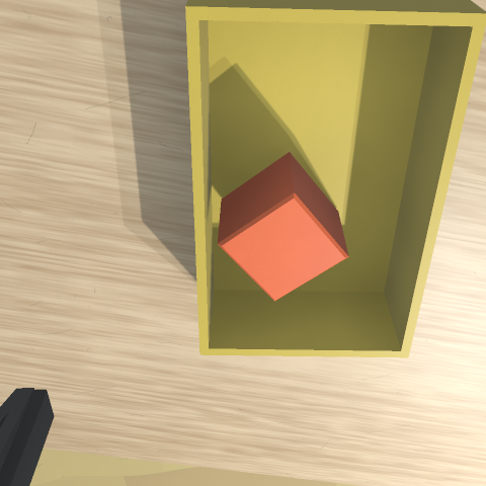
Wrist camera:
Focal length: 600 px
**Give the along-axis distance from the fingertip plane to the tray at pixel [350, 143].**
around 6.7 in

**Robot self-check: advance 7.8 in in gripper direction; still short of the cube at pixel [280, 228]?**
no

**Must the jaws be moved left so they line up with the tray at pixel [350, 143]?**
no

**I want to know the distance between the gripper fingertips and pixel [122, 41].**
around 7.3 in

